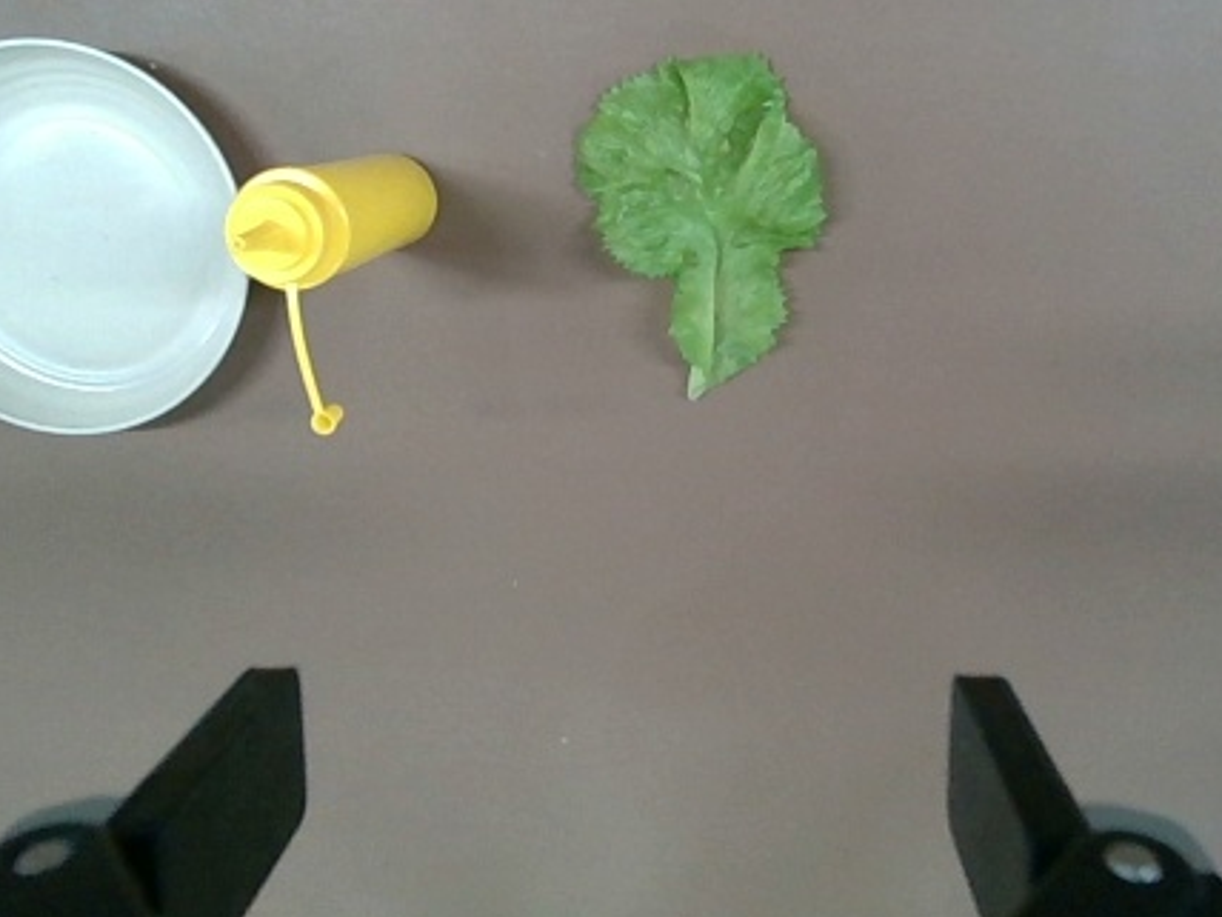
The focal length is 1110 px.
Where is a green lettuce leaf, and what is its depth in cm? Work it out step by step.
Position in the image: (698, 172)
Edge pixels: (647, 72), (777, 333)
Apparent span = √((777 − 647)² + (333 − 72)²) = 292 px
Actual span ≈ 14.4 cm
Distance = focal length × actual span / apparent span = 1110 × 14.4 / 292 = 54.7 cm
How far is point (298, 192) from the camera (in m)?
0.42
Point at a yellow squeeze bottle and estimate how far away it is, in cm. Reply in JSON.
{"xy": [306, 224], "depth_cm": 41.5}
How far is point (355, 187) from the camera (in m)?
0.46
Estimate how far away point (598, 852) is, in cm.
62.7
